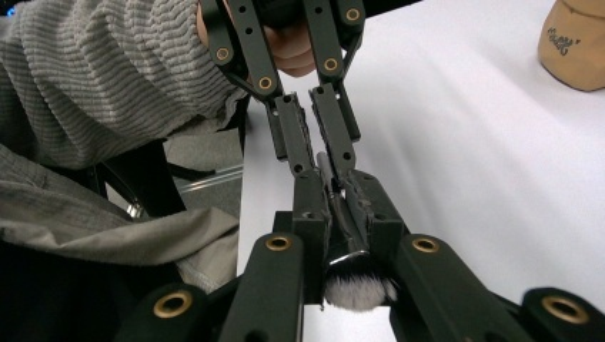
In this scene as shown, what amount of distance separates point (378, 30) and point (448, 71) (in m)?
0.15

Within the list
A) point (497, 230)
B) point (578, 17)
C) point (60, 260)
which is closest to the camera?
point (497, 230)

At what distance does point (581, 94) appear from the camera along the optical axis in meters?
0.25

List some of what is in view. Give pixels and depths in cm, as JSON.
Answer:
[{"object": "makeup brush", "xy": [347, 247], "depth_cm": 7.6}]

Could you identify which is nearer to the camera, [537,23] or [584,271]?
[584,271]

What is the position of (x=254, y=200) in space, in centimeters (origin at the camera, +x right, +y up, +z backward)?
(-4.1, -2.6, -26.9)

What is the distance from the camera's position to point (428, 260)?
0.06 m

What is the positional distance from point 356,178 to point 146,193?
422mm

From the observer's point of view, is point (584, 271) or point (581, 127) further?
point (581, 127)

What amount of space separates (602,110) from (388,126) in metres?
0.15

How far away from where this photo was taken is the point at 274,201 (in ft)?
0.86

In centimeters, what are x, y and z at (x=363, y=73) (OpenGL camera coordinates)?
(7.2, 11.4, -36.3)

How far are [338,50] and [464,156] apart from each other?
0.16 metres

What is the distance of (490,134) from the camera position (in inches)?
9.70

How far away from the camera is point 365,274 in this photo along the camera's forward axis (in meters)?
0.07

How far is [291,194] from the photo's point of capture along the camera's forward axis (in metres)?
0.26

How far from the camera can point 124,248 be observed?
0.899ft

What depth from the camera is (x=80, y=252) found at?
24.7 cm
